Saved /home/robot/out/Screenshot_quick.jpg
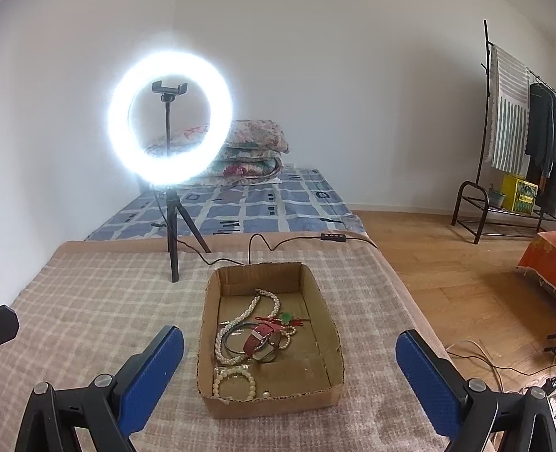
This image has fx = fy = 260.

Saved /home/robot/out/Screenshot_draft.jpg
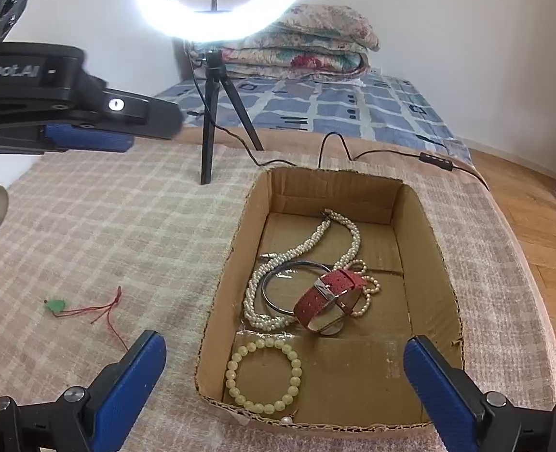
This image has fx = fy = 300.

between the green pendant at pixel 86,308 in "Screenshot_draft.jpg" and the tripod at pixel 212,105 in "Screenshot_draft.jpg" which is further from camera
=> the tripod
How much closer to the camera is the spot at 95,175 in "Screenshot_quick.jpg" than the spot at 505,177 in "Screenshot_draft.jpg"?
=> 40.3 cm
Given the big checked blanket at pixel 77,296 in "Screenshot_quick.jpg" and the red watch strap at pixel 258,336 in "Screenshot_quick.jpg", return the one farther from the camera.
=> the big checked blanket
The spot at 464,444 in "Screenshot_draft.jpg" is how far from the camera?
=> approximately 5.1 cm
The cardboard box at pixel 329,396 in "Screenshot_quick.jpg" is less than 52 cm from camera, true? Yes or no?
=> yes
